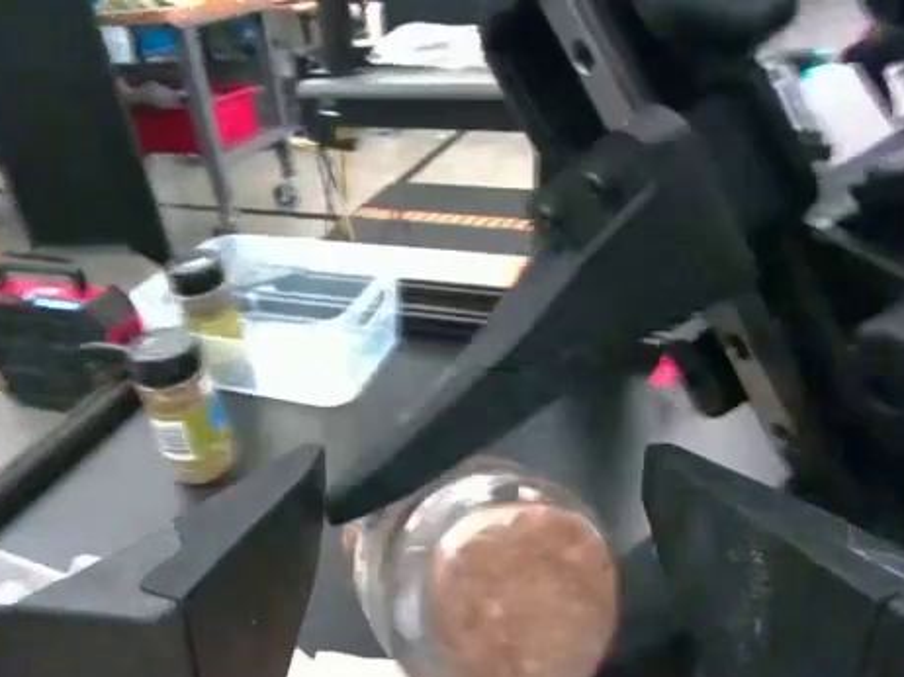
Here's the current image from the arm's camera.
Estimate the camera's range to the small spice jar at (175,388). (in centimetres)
39.7 centimetres.
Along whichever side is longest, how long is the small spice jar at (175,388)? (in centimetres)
10.9 centimetres.
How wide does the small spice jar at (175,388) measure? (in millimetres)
43 millimetres.
